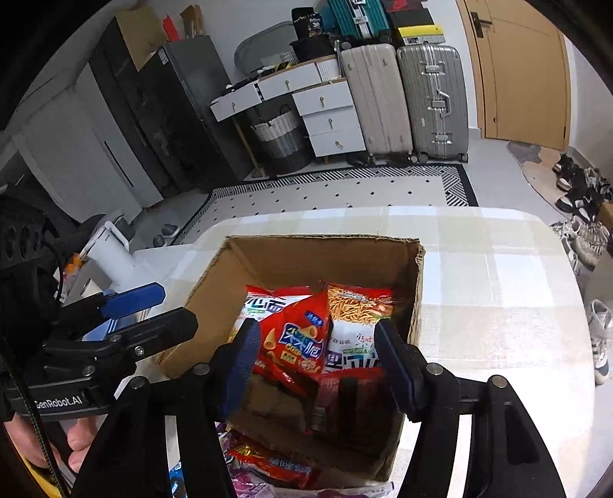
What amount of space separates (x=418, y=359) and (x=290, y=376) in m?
0.137

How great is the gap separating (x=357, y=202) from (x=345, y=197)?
0.098m

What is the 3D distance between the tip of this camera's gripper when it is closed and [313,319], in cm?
5.3

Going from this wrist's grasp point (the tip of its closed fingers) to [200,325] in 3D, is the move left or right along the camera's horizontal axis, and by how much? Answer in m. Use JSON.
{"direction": "left", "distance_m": 0.115}

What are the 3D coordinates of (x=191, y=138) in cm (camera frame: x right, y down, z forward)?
(-111.1, -112.8, 165.9)

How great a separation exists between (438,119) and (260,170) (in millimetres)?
1484

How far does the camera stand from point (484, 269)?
0.233m

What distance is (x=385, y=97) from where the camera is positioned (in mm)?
1068

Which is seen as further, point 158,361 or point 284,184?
point 284,184

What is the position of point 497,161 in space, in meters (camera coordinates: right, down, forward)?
(1.252, -0.713, 1.141)

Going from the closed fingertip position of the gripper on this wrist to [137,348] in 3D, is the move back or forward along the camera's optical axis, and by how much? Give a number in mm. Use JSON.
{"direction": "back", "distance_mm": 47}

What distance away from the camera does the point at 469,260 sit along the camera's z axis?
0.250 m

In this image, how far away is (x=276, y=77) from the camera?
44.62 inches

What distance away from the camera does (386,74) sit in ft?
3.105

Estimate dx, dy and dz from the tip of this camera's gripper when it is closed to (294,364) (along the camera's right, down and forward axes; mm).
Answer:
(-19, 44, 47)

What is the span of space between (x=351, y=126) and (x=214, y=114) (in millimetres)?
1040

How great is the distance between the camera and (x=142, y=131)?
1.733 metres

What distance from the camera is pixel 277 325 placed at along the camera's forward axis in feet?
0.621

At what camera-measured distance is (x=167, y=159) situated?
2.007m

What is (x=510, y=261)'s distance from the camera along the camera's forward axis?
0.224 meters

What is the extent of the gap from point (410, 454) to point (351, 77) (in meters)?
1.540

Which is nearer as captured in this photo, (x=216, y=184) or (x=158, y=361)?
(x=158, y=361)

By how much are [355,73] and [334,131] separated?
439 mm

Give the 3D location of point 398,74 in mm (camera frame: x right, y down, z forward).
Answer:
(461, -1061, 926)

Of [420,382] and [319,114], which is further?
[319,114]

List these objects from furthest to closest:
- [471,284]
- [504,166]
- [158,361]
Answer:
[504,166], [471,284], [158,361]

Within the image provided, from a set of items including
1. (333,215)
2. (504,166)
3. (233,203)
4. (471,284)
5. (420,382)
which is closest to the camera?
(420,382)
